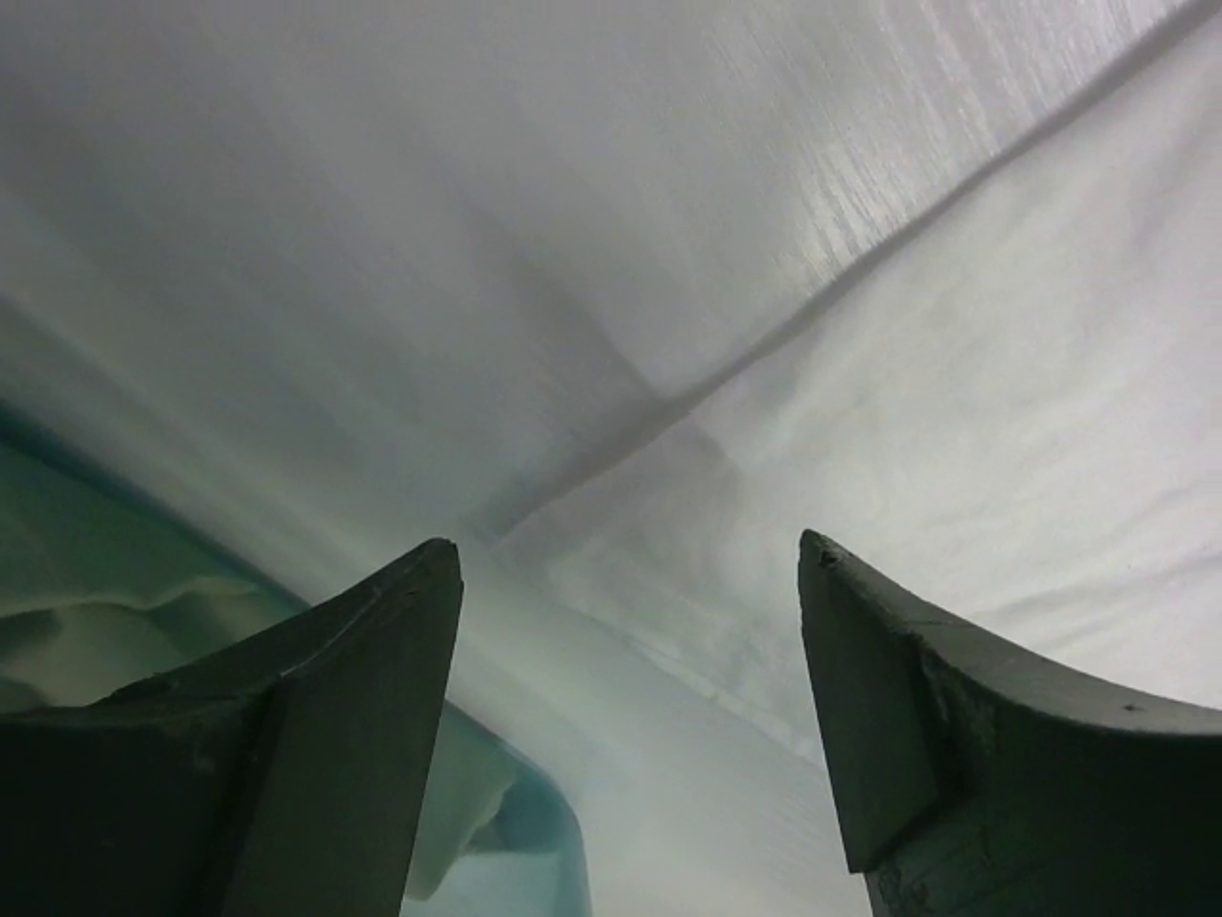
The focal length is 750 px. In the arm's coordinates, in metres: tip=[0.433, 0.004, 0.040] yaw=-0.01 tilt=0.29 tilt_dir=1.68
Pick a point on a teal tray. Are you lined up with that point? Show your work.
Teal tray: pixel (527, 860)
Where the gripper would land: (629, 497)
Error right in the picture ≈ -0.031 m
Error up in the picture ≈ -0.124 m
Picture right, in the arm's axes = (cos(yaw), sin(yaw)) = (cos(-0.01), sin(-0.01)) = (1.000, -0.010)
Picture up, in the arm's axes = (-sin(yaw), cos(yaw)) = (0.010, 1.000)
Move = error right * picture right + error up * picture up = -0.031 * (1.000, -0.010) + (-0.124) * (0.010, 1.000) = (-0.032, -0.124) m
New position = tip + move = (0.433, 0.004) + (-0.032, -0.124) = (0.401, -0.120) m
Distance to move = sqrt((-0.032)^2 + (-0.124)^2) = 0.128 m
Lined up (within 0.02 m)? 0.128 >= 0.02, so no
